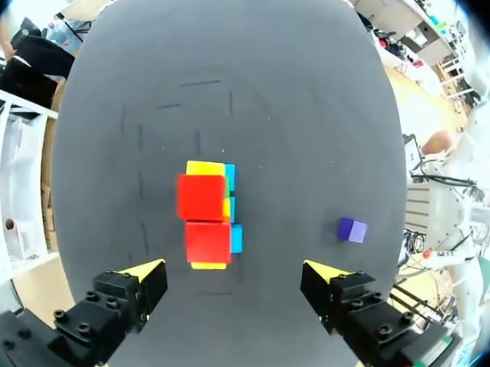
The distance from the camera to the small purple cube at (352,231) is 21.5 centimeters.
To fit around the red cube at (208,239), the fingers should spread 3.0 centimeters.
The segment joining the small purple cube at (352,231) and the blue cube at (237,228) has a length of 15.8 centimeters.
